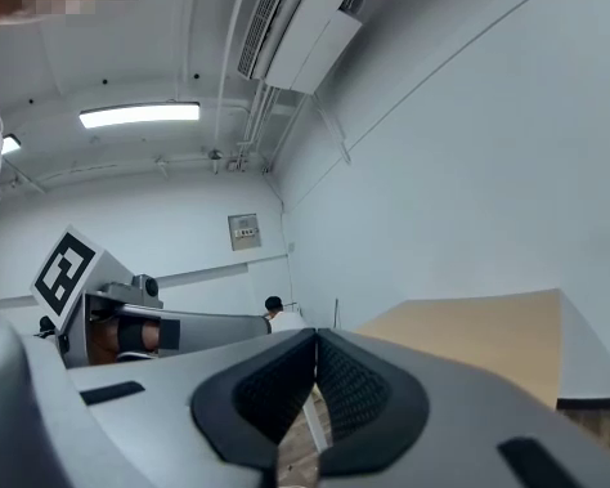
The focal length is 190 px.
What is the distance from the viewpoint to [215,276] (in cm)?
269.1

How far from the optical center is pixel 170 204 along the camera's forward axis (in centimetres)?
254.9

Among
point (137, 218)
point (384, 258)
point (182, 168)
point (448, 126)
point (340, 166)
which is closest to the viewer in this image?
point (448, 126)

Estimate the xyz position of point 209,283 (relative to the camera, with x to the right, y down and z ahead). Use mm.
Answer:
(-1384, 581, 2638)

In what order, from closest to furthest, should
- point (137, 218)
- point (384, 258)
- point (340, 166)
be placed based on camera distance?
1. point (384, 258)
2. point (340, 166)
3. point (137, 218)

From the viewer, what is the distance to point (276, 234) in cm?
309.2

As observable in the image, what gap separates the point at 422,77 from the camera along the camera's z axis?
849 mm

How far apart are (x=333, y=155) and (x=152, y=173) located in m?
2.77

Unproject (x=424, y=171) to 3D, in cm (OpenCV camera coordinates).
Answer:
(73.3, -44.3, 103.3)

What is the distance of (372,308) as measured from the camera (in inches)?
65.10

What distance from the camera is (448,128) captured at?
822mm

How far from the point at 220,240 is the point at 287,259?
1.07m

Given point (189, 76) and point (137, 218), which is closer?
point (189, 76)

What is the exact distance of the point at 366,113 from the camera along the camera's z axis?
1354 mm

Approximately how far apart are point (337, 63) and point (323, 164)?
3.492 feet

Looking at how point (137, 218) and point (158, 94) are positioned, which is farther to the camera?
point (137, 218)

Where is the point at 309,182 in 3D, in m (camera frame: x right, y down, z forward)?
(0.052, -0.750, 2.283)

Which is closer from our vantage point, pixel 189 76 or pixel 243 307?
pixel 189 76

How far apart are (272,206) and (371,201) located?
2015mm

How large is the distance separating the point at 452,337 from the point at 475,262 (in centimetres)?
50.0

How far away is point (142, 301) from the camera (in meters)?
0.15

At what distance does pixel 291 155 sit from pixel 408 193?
6.288 ft

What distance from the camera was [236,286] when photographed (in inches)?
109.50
